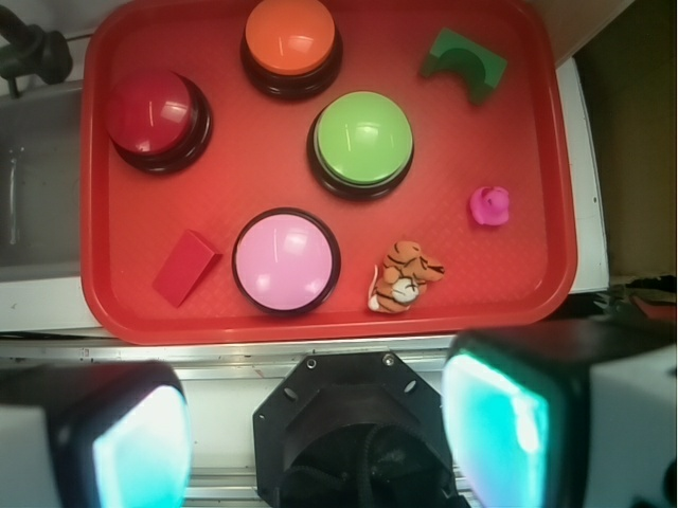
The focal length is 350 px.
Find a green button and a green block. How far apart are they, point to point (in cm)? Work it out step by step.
Green button: at (362, 142), depth: about 28.2 cm
Green block: at (465, 62), depth: about 30.8 cm
Gap across the image: about 13.0 cm
Depth gap = 30.8 - 28.2 = 2.6 cm
Straight-line distance = sqrt(gap across the image^2 + depth gap^2) = sqrt(13.0^2 + 2.6^2) = 13.3 cm
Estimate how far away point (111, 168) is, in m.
0.32
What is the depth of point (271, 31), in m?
0.28
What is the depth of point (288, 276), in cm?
26.9
